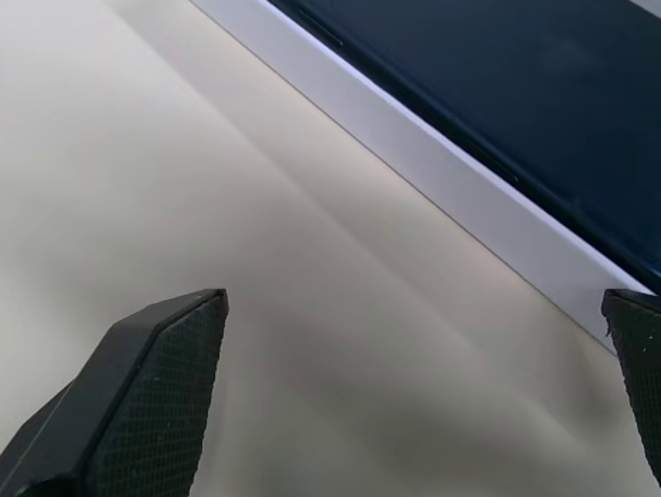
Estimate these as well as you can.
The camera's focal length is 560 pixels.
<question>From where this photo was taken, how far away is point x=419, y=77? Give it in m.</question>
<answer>0.12</answer>
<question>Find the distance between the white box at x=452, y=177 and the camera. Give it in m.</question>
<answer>0.12</answer>
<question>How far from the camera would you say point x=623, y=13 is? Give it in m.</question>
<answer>0.14</answer>
